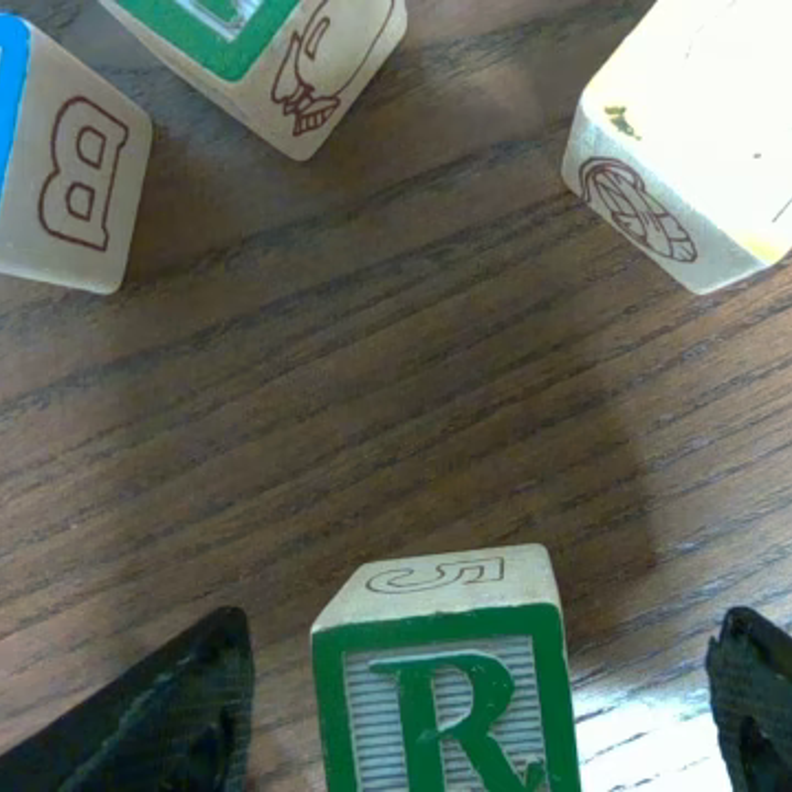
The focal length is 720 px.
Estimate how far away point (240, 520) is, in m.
0.114
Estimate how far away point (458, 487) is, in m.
0.113
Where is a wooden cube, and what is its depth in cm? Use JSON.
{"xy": [443, 694], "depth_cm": 8.2}
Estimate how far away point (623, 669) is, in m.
0.112
